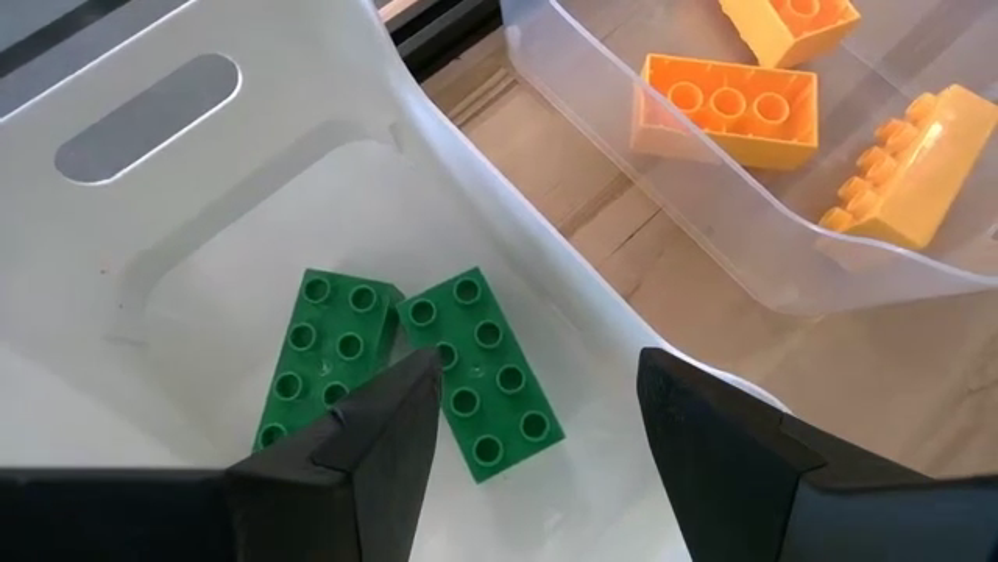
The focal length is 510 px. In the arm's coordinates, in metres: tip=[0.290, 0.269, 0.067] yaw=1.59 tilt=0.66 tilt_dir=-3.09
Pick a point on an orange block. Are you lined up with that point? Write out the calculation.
Orange block: at (895, 200)
Where the gripper would land, going straight down: (538, 398)
Offset right in the image ~ 0.122 m
Offset up in the image ~ 0.064 m
Image right, in the arm's axes = (cos(yaw), sin(yaw)) = (cos(1.59), sin(1.59)) = (-0.019, 1.000)
Image up, in the arm's axes = (-sin(yaw), cos(yaw)) = (-1.000, -0.019)
Move = offset right * image right + offset up * image up = 0.122 * (-0.019, 1.000) + 0.064 * (-1.000, -0.019) = (-0.066, 0.121) m
Target = tip + move = (0.290, 0.269) + (-0.066, 0.121) = (0.224, 0.390) m
Distance to move = sqrt((-0.066)**2 + 0.121**2) = 0.138 m
Lined up (within 0.02 m)? 0.138 >= 0.02, so no
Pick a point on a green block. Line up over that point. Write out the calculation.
Green block: at (496, 408)
Where the gripper would land, going straight down: (538, 398)
Offset right in the image ~ -0.013 m
Offset up in the image ~ -0.004 m
Image right, in the arm's axes = (cos(yaw), sin(yaw)) = (cos(1.59), sin(1.59)) = (-0.019, 1.000)
Image up, in the arm's axes = (-sin(yaw), cos(yaw)) = (-1.000, -0.019)
Move = offset right * image right + offset up * image up = -0.013 * (-0.019, 1.000) + (-0.004) * (-1.000, -0.019) = (0.004, -0.013) m
Target = tip + move = (0.290, 0.269) + (0.004, -0.013) = (0.294, 0.256) m
Distance to move = sqrt(0.004**2 + (-0.013)**2) = 0.014 m
Already lined up (within 0.02 m)? 0.014 < 0.02, so yes
